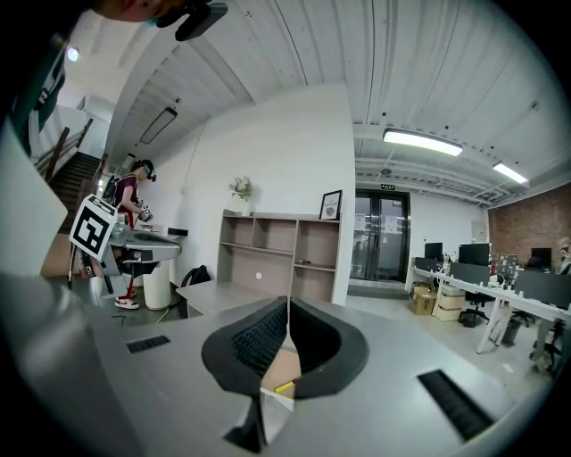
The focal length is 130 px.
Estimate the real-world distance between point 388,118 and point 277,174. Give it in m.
~1.93 m.
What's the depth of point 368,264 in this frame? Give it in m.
~3.14 m.
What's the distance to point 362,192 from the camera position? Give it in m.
~3.36 m.
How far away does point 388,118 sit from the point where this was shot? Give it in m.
~1.34 m.
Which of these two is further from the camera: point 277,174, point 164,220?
Point 164,220.
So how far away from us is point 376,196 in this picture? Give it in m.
~3.24 m.
